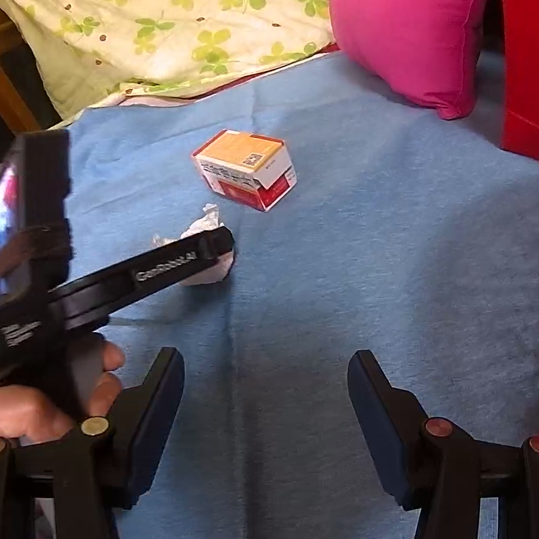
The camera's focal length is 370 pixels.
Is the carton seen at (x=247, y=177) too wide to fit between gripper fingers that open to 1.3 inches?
Yep
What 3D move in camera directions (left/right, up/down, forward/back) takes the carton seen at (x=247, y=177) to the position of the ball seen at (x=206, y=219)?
Left 1.2 inches, down 1.4 inches, back 0.6 inches
